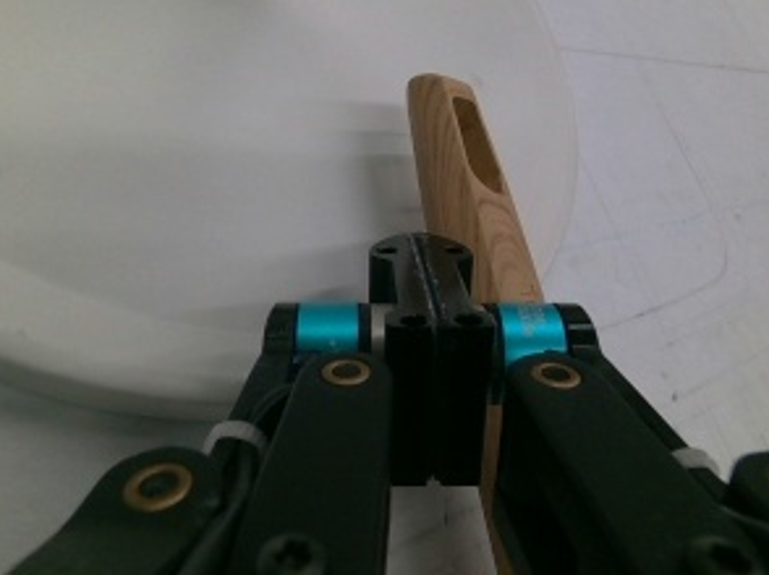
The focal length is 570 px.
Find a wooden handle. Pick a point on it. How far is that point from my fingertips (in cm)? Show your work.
Where the fingertips would meet: at (409, 298), depth ~ 11.4 cm
Wooden handle: at (469, 215), depth ~ 9.8 cm
Forward = object depth - fingertip depth = 9.8 - 11.4 = -1.6 cm
Right of the fingertips ~ 0.9 cm
Down from the fingertips ~ -1.5 cm
Straight-line distance = sqrt(forward**2 + right**2 + down**2) = sqrt((-1.6)**2 + 0.9**2 + (-1.5)**2) = 2.4 cm
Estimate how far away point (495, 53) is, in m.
0.167
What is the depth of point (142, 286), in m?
0.092
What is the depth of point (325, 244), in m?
0.112
